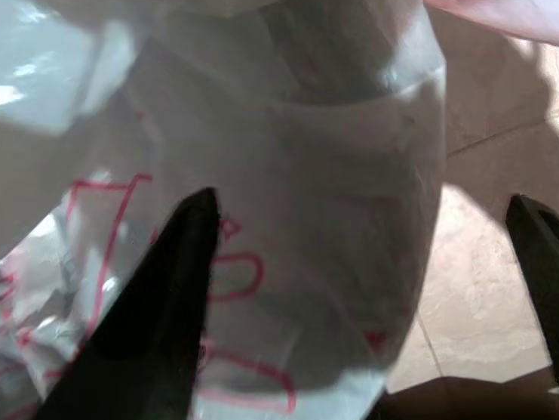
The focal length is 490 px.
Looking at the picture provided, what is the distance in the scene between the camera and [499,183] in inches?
16.31

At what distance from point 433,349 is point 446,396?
0.292ft

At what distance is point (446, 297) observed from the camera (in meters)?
0.48

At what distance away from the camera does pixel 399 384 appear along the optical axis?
21.82 inches

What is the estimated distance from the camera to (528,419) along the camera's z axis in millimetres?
584

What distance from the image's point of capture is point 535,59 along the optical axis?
0.36m

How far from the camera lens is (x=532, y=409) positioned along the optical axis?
0.59m

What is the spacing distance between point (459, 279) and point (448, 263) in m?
0.03

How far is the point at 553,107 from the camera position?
378mm

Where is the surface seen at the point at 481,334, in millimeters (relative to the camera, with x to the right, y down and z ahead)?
(223, 137, 514)

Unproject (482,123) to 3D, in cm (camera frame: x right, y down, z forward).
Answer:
(16.5, -7.0, 38.3)

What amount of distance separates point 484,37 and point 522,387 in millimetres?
439

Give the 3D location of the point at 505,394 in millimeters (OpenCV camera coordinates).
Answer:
(282, 231, 574)

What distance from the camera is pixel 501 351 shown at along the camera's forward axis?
53.1cm

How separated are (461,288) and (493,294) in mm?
39

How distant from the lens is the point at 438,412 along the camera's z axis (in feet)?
1.92
